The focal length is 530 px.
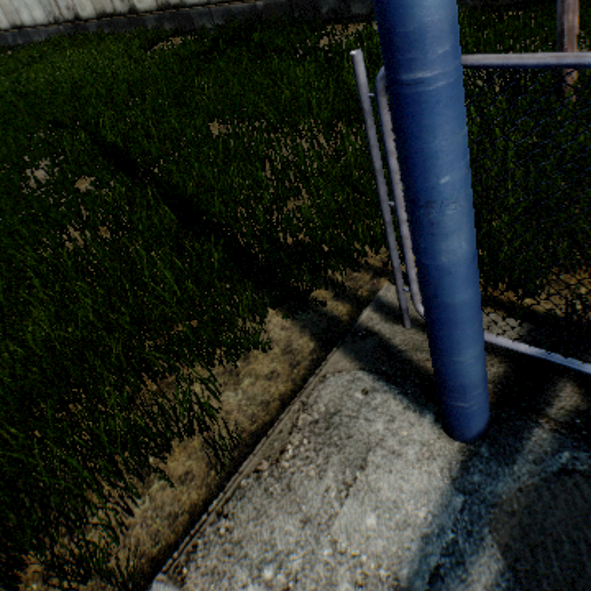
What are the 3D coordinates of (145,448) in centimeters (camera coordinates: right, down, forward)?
(-112, 110, 409)

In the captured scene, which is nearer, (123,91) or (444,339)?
(444,339)

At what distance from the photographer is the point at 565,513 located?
304 centimetres

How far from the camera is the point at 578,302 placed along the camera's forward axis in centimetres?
425

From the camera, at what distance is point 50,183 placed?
872 centimetres

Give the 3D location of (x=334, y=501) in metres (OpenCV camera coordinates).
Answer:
(0.23, 1.20, 3.40)

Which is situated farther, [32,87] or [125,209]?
[32,87]

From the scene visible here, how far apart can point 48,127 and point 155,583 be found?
10158 mm

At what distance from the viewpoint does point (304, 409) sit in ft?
12.9

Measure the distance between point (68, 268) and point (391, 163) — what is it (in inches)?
166

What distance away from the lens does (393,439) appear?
3598 millimetres

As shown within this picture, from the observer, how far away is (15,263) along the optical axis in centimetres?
635

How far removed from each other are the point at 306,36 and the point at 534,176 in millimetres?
8234

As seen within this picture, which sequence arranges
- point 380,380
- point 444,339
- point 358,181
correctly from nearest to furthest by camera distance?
point 444,339 < point 380,380 < point 358,181

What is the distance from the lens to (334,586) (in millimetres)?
3071

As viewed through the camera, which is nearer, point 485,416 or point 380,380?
point 485,416

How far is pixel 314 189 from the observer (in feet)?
19.0

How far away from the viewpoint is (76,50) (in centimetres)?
1642

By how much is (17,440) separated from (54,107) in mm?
10176

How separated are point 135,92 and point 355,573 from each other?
11029 mm

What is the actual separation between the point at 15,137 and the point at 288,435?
10112mm

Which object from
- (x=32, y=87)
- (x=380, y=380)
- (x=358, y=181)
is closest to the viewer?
(x=380, y=380)

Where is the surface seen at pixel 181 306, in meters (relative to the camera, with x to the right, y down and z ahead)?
(-1.12, 0.07, 5.17)
